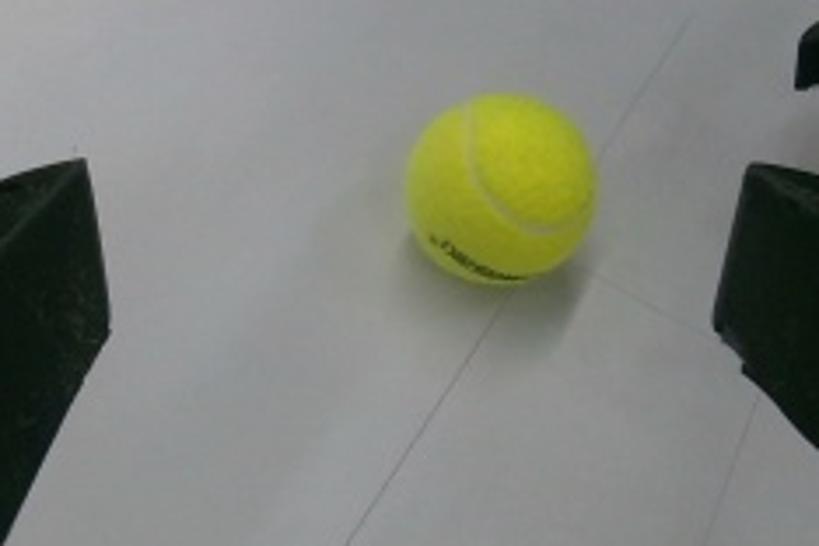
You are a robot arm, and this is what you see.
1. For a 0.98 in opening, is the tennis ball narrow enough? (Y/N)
N.
